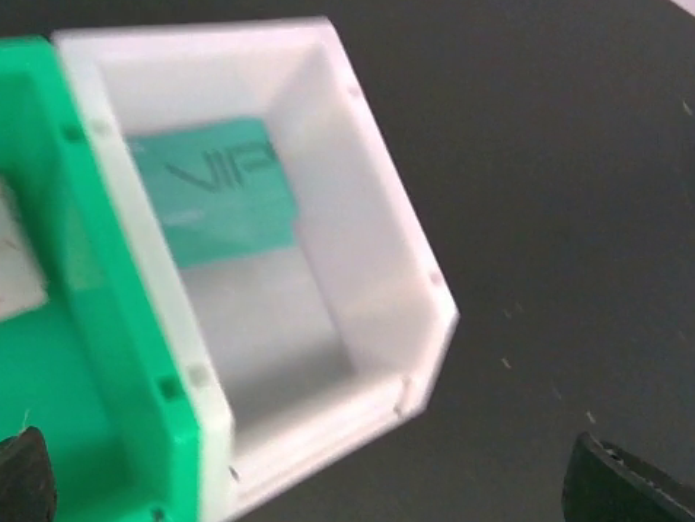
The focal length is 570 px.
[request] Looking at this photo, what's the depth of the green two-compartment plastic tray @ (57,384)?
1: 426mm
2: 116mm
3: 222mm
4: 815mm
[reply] 3
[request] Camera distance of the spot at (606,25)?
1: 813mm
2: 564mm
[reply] 2
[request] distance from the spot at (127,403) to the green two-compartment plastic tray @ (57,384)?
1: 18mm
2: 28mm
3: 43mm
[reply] 3
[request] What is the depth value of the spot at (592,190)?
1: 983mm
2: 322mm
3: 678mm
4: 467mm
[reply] 4
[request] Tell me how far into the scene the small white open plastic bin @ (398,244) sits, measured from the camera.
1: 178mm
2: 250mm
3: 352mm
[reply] 2
